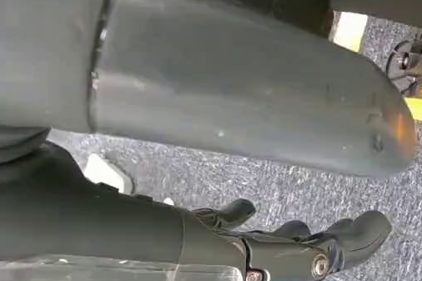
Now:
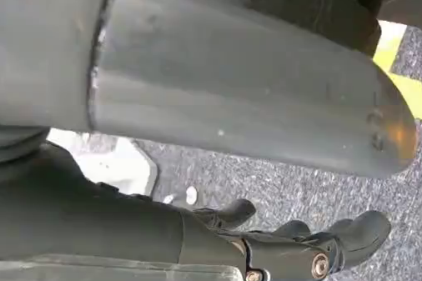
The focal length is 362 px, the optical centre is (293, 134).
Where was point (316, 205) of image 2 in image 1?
[293, 203]
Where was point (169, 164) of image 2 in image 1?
[144, 177]
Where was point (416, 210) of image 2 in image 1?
[388, 198]
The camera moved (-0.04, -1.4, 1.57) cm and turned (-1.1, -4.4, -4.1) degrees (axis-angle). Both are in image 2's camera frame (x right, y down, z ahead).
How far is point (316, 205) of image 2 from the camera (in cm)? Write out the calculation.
In image 1: (293, 203)
Lens distortion: small
With the camera's turn undone = (293, 203) rotated by (1.1, 4.4, 4.1) degrees = (316, 197)
Parallax in y = 197 − 205 = -8 px, too small to triangulate
Depth ≈ 72.4 cm
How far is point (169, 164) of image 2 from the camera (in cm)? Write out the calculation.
In image 1: (144, 177)
Lens distortion: small
With the camera's turn undone = (144, 177) rotated by (1.1, 4.4, 4.1) degrees = (173, 159)
Parallax in y = 159 − 164 = -5 px, too small to triangulate
Depth ≈ 107.9 cm
